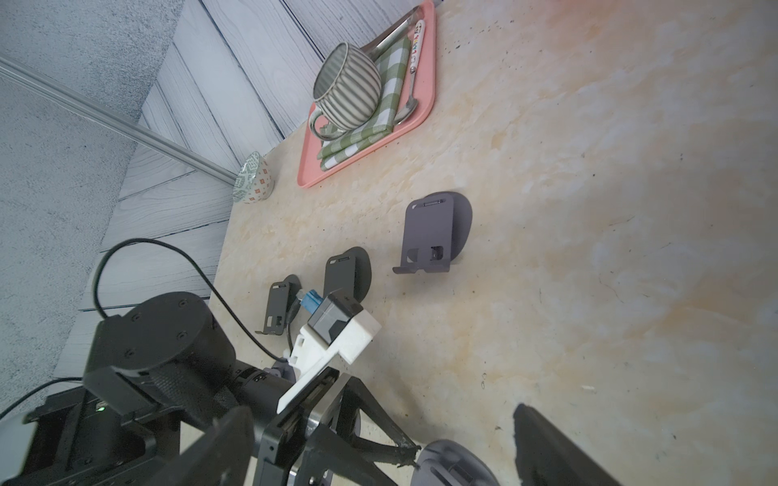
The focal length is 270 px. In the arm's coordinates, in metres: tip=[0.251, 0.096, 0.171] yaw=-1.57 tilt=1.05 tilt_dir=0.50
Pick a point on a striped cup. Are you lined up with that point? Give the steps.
Striped cup: at (347, 85)
Where the gripper would land if lowered straight down: (520, 398)
Gap right in the picture ≈ -0.138 m
Gap up in the picture ≈ 0.358 m
Picture right, in the arm's axes = (cos(yaw), sin(yaw)) = (cos(-1.57), sin(-1.57)) = (0.001, -1.000)
Picture up, in the arm's axes = (-sin(yaw), cos(yaw)) = (1.000, 0.001)
Move = gap right × picture right + gap up × picture up = -0.138 × (0.001, -1.000) + 0.358 × (1.000, 0.001) = (0.358, 0.138) m
Goal = tip + move = (0.251, 0.096) + (0.358, 0.138) = (0.609, 0.234) m
Distance to move = √(0.358² + 0.138²) = 0.384 m
Lined up (within 0.02 m)? 0.384 ≥ 0.02, so no
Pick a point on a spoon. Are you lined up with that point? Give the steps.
Spoon: at (411, 103)
Where the gripper would land if lowered straight down: (520, 398)
Gap right in the picture ≈ -0.074 m
Gap up in the picture ≈ 0.334 m
Picture right, in the arm's axes = (cos(yaw), sin(yaw)) = (cos(-1.57), sin(-1.57)) = (0.001, -1.000)
Picture up, in the arm's axes = (-sin(yaw), cos(yaw)) = (1.000, 0.001)
Move = gap right × picture right + gap up × picture up = -0.074 × (0.001, -1.000) + 0.334 × (1.000, 0.001) = (0.334, 0.074) m
Goal = tip + move = (0.251, 0.096) + (0.334, 0.074) = (0.585, 0.170) m
Distance to move = √(0.334² + 0.074²) = 0.342 m
Lined up (within 0.02 m)? 0.342 ≥ 0.02, so no
